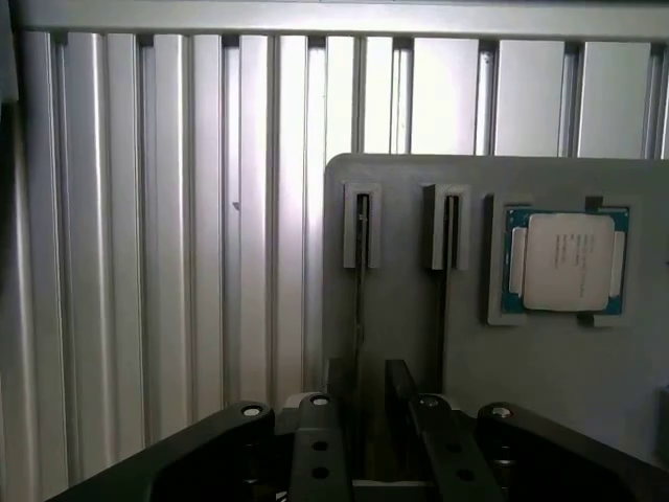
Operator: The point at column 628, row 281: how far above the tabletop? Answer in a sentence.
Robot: Measured up from the tabletop, the point at column 628, row 281 is at 20 mm.
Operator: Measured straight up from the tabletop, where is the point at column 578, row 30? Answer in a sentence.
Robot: The point at column 578, row 30 is 0 mm above the tabletop.
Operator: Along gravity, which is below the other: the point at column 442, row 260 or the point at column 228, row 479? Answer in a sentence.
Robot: Of the point at column 442, row 260 and the point at column 228, row 479, the point at column 442, row 260 is lower.
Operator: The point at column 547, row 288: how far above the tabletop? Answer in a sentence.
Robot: The point at column 547, row 288 is 23 mm above the tabletop.
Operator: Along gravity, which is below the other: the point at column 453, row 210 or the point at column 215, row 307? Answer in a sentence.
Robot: Of the point at column 453, row 210 and the point at column 215, row 307, the point at column 215, row 307 is lower.
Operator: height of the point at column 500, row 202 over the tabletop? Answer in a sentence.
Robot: The point at column 500, row 202 is 19 mm above the tabletop.
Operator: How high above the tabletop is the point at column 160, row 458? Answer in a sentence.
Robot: Measured up from the tabletop, the point at column 160, row 458 is at 122 mm.
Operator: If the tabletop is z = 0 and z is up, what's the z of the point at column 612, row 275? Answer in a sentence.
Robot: Relative to the tabletop, the height of the point at column 612, row 275 is 22 mm.
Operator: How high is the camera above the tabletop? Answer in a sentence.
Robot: The camera is 199 mm above the tabletop.
